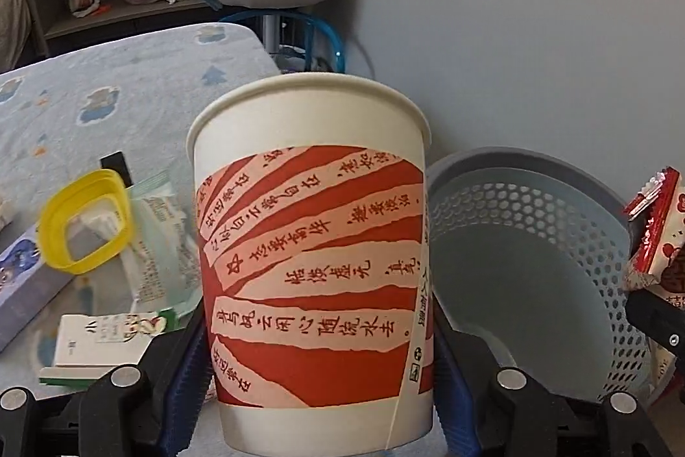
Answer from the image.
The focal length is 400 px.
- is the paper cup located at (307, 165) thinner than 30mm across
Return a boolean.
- false
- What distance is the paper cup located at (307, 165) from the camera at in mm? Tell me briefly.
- About 84mm from the camera.
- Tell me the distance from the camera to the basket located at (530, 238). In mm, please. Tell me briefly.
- 394mm, roughly.
